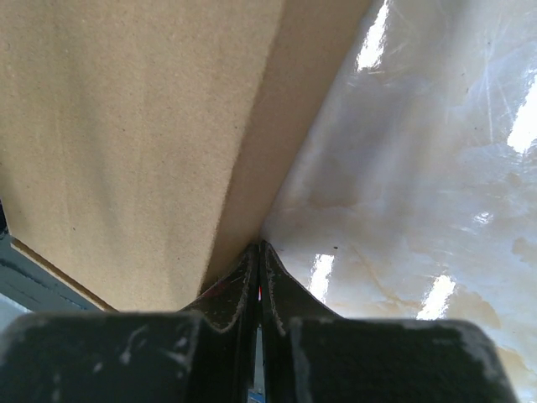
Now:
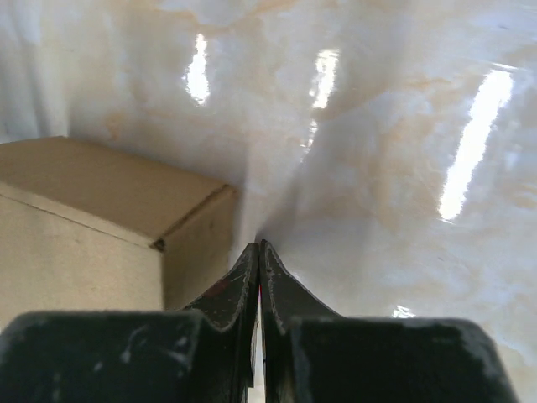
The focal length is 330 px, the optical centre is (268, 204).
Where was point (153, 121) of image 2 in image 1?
out of view
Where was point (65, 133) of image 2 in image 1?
out of view
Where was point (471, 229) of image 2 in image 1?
out of view
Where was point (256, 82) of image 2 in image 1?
out of view
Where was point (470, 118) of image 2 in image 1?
out of view
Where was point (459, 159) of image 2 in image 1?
out of view
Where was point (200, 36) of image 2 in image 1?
out of view
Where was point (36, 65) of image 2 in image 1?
out of view
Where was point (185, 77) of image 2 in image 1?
out of view
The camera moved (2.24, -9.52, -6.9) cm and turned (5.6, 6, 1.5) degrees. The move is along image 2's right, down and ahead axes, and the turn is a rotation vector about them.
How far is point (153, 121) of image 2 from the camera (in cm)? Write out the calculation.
In image 1: out of view, so can't triangulate
Estimated depth ≈ 14.4 cm
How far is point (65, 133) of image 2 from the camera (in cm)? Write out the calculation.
In image 1: out of view, so can't triangulate
Estimated depth ≈ 16.3 cm
